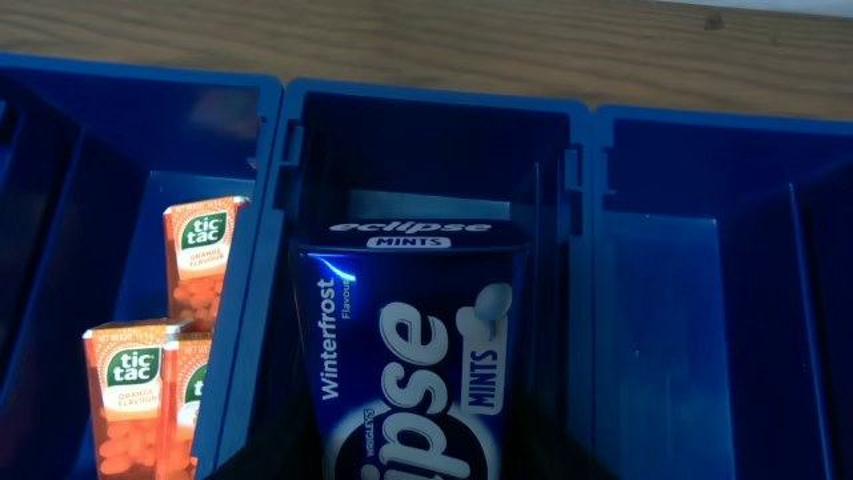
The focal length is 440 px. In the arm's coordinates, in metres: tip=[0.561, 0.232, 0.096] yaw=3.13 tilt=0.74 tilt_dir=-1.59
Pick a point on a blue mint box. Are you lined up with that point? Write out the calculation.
Blue mint box: at (415, 360)
Going straight down, the gripper lands at: (425, 378)
Gap right in the image ≈ -0.002 m
Gap up in the image ≈ 0.005 m
Image right, in the arm's axes = (cos(yaw), sin(yaw)) = (cos(3.13), sin(3.13)) = (-1.000, 0.012)
Image up, in the arm's axes = (-sin(yaw), cos(yaw)) = (-0.012, -1.000)
Move = gap right × image right + gap up × image up = -0.002 × (-1.000, 0.012) + 0.005 × (-0.012, -1.000) = (0.002, -0.005) m
Goal = tip + move = (0.561, 0.232) + (0.002, -0.005) = (0.563, 0.227) m
Length of the move = √(0.002² + (-0.005)²) = 0.005 m
Lined up (within 0.02 m)? 0.005 < 0.02, so yes
